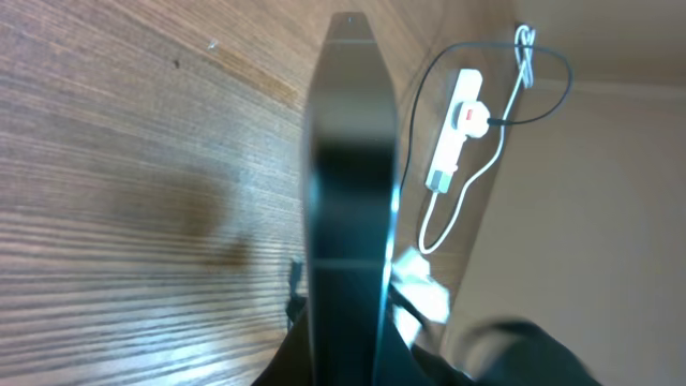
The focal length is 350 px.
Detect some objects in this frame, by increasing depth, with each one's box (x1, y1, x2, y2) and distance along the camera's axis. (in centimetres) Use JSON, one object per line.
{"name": "white plug", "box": [426, 69, 490, 193], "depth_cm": 53.3}
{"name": "white power strip", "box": [418, 25, 536, 255], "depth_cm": 55.3}

